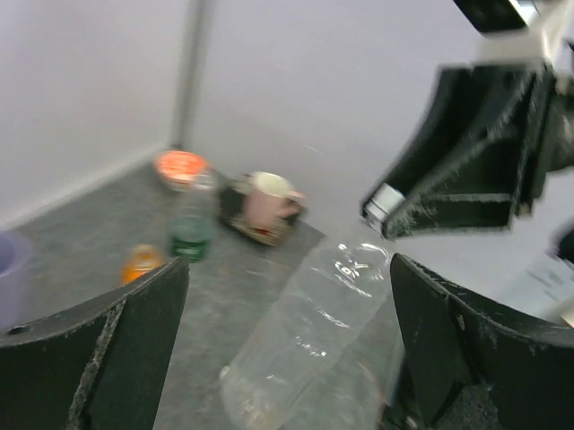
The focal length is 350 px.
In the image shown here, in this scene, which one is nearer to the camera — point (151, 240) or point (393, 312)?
point (151, 240)

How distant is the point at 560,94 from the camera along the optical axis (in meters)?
0.198

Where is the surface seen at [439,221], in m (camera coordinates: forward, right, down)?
(0.225, 0.095, 0.004)

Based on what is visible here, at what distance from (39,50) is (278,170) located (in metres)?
0.538

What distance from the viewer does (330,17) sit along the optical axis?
690 mm

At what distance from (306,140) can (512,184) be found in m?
0.658

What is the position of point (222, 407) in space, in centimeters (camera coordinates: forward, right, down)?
(50.9, -10.2, 28.0)

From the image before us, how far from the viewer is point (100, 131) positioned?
73.2 cm

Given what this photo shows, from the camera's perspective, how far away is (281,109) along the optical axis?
831mm

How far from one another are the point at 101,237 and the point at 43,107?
245 mm

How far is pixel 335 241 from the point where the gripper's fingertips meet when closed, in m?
0.093

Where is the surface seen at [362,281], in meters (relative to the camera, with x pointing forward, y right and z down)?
(0.224, 0.045, 0.042)

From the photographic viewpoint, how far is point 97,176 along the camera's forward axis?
0.771 metres

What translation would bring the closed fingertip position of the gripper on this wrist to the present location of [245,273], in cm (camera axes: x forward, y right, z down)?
(55.8, -9.3, 9.7)

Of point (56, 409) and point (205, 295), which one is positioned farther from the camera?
point (205, 295)

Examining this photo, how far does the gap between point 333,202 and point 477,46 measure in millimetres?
448

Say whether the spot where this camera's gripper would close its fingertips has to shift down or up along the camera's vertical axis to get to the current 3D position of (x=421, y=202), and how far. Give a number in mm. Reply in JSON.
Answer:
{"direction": "up", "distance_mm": 27}

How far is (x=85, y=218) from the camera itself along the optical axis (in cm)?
68.0

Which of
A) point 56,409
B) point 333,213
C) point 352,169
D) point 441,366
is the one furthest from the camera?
point 333,213

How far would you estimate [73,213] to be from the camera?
2.222ft

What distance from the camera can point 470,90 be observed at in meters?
0.240

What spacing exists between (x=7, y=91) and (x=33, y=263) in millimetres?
273

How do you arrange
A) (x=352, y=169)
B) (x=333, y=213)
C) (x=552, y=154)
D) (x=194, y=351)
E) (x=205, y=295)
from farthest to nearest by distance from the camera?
(x=333, y=213) → (x=352, y=169) → (x=205, y=295) → (x=194, y=351) → (x=552, y=154)

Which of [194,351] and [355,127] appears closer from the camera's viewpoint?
[194,351]

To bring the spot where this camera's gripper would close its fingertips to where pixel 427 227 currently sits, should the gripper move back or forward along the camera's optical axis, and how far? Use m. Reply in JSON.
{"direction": "forward", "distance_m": 0.076}

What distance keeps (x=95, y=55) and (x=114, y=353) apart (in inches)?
27.83

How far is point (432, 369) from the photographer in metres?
0.104
